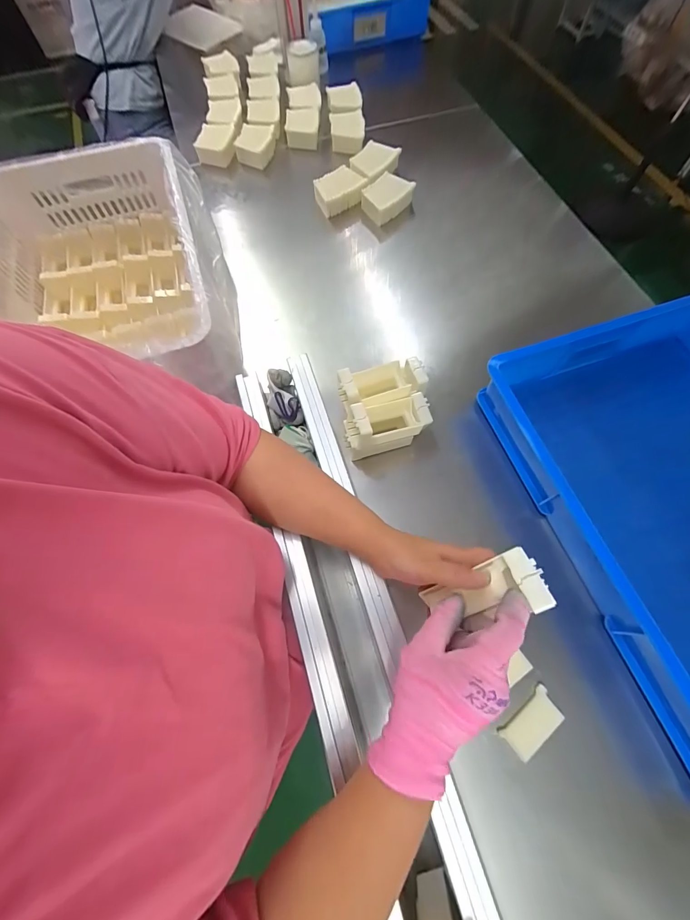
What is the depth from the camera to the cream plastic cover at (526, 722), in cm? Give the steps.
Opposite edges: (551, 700), (510, 747)
Physical size across the line of sight ~ 7.5 cm
Apparent size = sqrt((551 - 510)**2 + (747 - 700)**2) = 62 px
Focal length ~ 360 px
Distance from the camera = focal length * physical size / apparent size = 360 * 7.5 / 62 = 43.5 cm
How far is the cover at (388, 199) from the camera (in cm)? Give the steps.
Opposite edges: (368, 217), (413, 181)
Physical size across the line of sight ~ 12.8 cm
Apparent size = sqrt((413 - 368)**2 + (217 - 181)**2) = 58 px
Distance from the camera = focal length * physical size / apparent size = 360 * 12.8 / 58 = 79.4 cm
